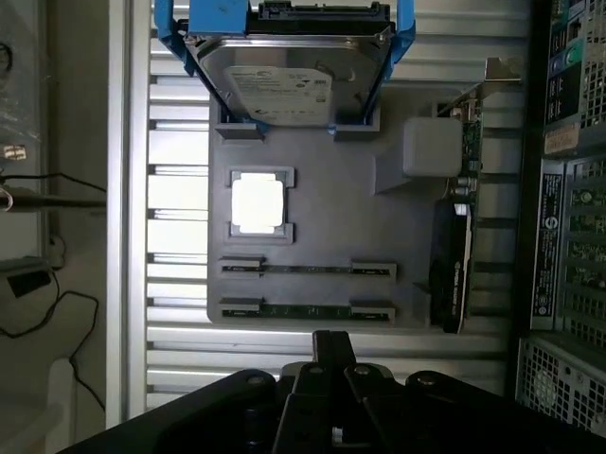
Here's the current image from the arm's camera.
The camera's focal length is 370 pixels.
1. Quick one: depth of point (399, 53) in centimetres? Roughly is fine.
18
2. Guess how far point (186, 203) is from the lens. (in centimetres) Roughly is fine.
33
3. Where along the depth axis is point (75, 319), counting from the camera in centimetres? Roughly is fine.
121
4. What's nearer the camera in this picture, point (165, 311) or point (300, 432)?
point (300, 432)
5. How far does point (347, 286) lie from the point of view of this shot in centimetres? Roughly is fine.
32
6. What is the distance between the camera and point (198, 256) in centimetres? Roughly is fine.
34
